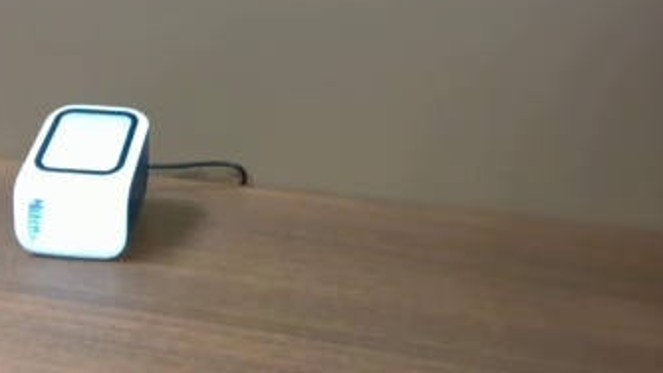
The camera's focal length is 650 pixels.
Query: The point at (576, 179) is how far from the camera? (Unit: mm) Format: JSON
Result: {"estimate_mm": 620}
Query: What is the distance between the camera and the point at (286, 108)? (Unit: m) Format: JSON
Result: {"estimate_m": 0.610}
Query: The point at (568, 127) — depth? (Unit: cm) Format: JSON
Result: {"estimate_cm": 60.0}
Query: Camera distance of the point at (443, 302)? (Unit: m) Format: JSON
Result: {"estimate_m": 0.482}
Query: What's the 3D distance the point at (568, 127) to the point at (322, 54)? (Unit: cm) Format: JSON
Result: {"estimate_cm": 22.7}
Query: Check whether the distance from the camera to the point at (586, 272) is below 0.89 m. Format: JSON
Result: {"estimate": true}
